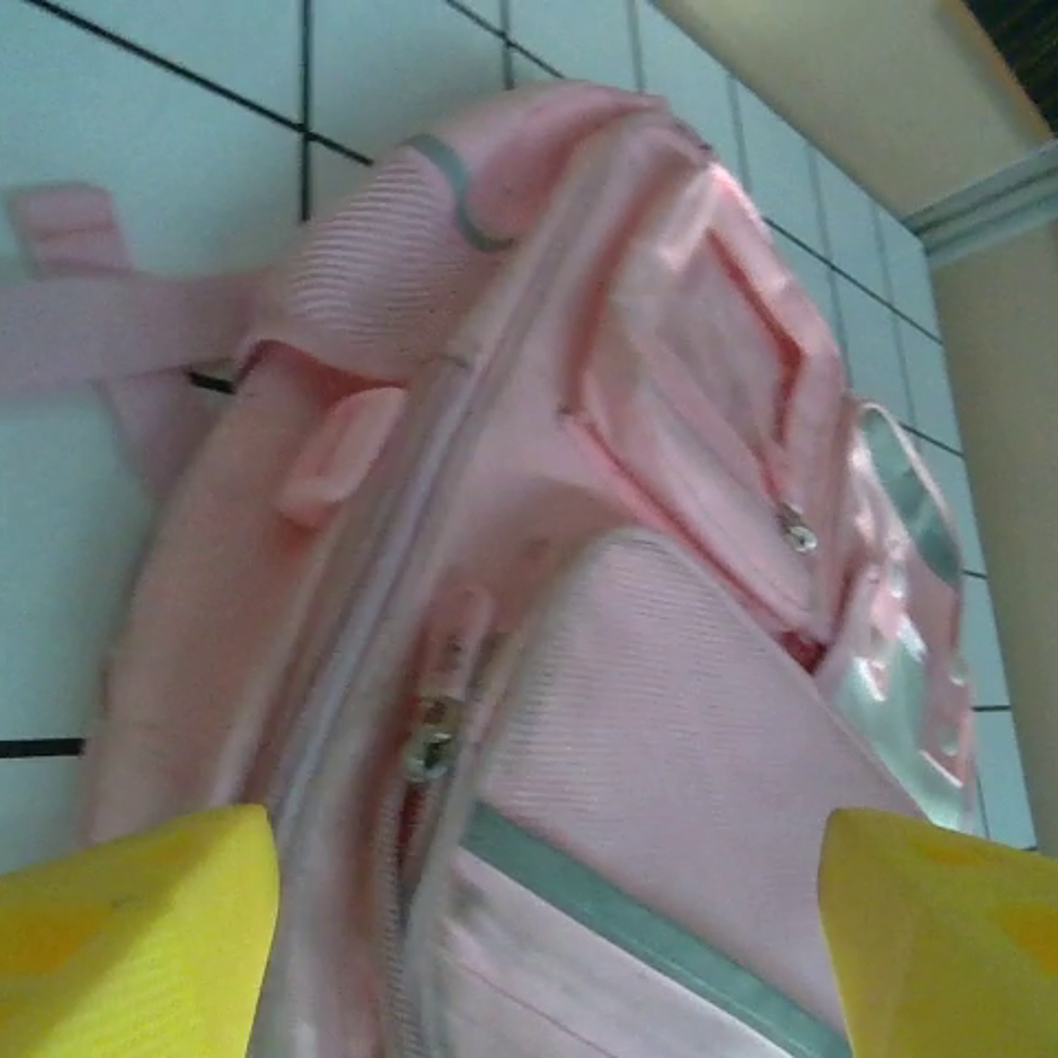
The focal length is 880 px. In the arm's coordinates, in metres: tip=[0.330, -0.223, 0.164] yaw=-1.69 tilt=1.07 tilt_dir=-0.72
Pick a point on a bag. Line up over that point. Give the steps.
Bag: pixel (547, 589)
Where the gripper would land: (50, 846)
Error right in the picture ~ 0.067 m
Error up in the picture ~ 0.056 m
Picture right, in the arm's axes = (cos(yaw), sin(yaw)) = (cos(-1.69), sin(-1.69)) = (-0.119, -0.993)
Picture up, in the arm's axes = (-sin(yaw), cos(yaw)) = (0.993, -0.119)
Move = error right * picture right + error up * picture up = 0.067 * (-0.119, -0.993) + 0.056 * (0.993, -0.119) = (0.048, -0.073) m
New position = tip + move = (0.330, -0.223) + (0.048, -0.073) = (0.378, -0.296) m
Length of the move = sqrt(0.048**2 + (-0.073)**2) = 0.087 m
Lined up before moving (within 0.02 m)? 0.087 >= 0.02, so no
